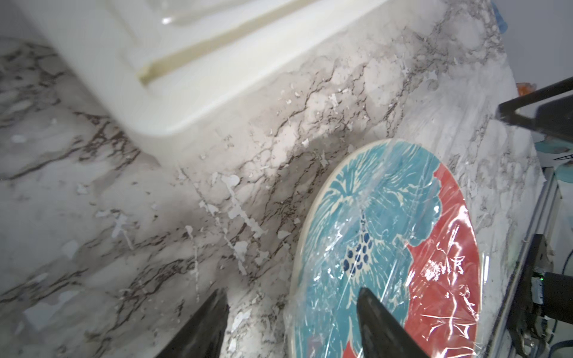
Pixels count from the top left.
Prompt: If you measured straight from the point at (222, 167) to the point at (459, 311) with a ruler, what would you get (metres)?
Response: 0.247 m.

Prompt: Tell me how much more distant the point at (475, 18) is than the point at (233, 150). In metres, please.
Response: 0.199 m.

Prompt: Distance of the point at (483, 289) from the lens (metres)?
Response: 0.262 m.

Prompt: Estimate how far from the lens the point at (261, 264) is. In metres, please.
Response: 0.131 m.

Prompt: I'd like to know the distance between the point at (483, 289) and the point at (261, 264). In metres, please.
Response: 0.313 m.

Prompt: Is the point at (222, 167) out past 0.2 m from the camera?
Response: No.

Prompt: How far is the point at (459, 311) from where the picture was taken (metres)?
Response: 0.191 m.

